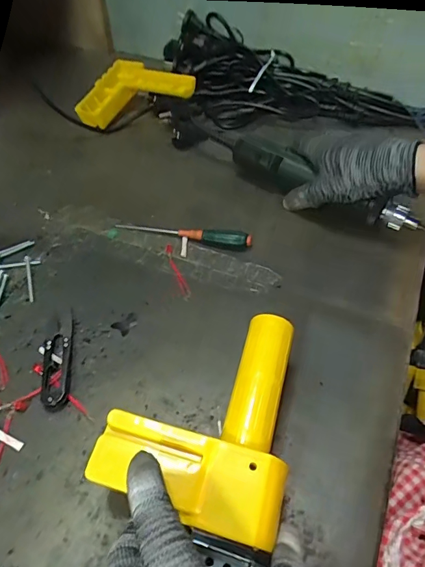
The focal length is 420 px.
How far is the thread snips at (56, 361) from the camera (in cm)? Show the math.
Opposite edges: (58, 318), (53, 412)
Real span ≈ 7.7 cm
Apparent span = √((58 − 53)² + (412 − 318)²) = 94 px
Depth = focal length × real span ÷ apparent span = 420 × 7.7 ÷ 94 = 34.4 cm
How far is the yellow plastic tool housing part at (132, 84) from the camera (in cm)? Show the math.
Opposite edges: (79, 120), (195, 78)
Real span ≈ 17.3 cm
Apparent span = √((195 − 79)² + (120 − 78)²) = 123 px
Depth = focal length × real span ÷ apparent span = 420 × 17.3 ÷ 123 = 59.1 cm
